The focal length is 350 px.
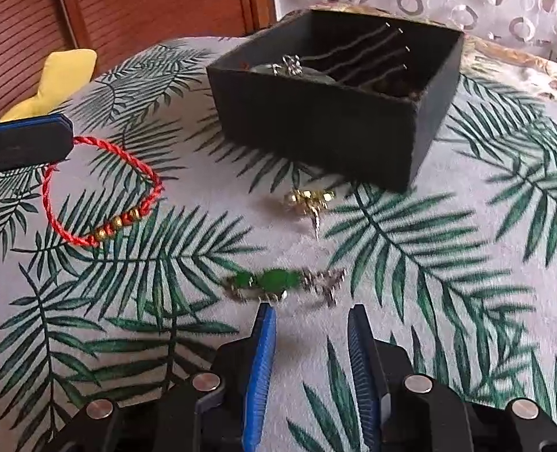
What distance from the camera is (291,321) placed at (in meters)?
0.143

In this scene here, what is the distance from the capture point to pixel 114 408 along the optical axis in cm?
6.8

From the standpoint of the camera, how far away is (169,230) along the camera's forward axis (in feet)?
0.618

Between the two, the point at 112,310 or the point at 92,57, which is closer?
the point at 112,310

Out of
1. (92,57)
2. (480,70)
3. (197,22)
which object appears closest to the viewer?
(92,57)

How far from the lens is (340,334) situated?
0.443 feet

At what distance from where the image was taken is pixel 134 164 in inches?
9.30

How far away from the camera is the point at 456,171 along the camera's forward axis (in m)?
0.186

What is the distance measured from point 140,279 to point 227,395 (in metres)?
0.108

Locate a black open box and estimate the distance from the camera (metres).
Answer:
[343,94], 0.155 metres

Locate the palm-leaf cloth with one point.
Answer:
(544, 301)

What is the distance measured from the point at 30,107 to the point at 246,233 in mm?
592

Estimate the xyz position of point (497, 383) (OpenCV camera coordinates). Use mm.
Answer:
(83, 61, 107)

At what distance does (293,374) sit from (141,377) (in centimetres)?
6.5

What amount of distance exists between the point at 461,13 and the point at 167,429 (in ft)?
6.973

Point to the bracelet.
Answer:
(101, 192)

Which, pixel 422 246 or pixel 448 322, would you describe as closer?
pixel 448 322

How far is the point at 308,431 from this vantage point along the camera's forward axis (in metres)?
0.112

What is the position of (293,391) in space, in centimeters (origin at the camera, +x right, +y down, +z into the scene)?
(0.5, 6.2, 12.3)

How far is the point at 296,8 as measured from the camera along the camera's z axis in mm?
2019
